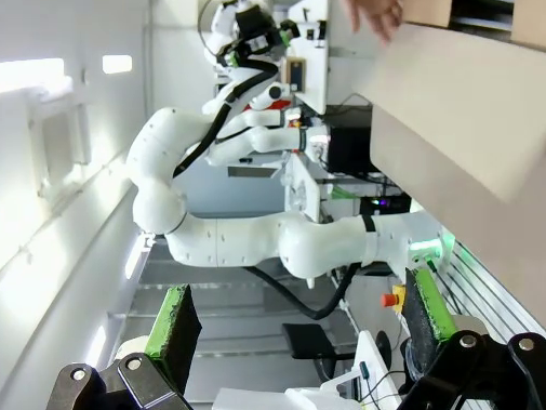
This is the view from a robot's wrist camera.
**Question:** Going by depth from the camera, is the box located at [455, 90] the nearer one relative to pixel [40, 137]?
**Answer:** yep

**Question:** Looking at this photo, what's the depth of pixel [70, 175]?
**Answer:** 334 centimetres

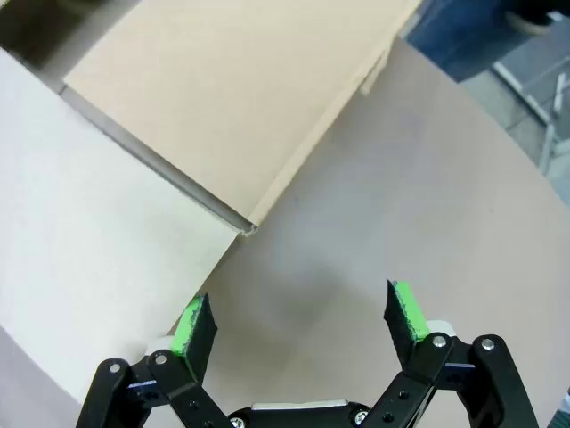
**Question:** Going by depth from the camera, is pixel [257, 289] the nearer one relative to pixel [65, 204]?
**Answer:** nope

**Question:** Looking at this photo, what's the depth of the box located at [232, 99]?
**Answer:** 15 centimetres

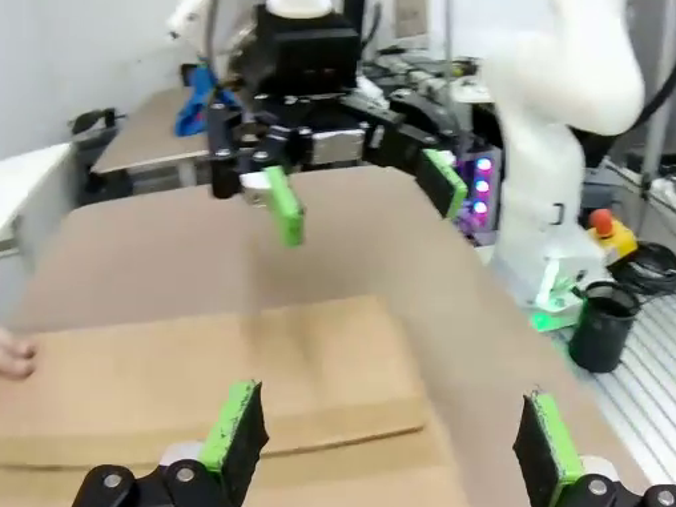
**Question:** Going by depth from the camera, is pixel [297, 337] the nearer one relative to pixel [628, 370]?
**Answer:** yep

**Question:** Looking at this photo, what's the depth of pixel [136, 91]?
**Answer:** 269 centimetres

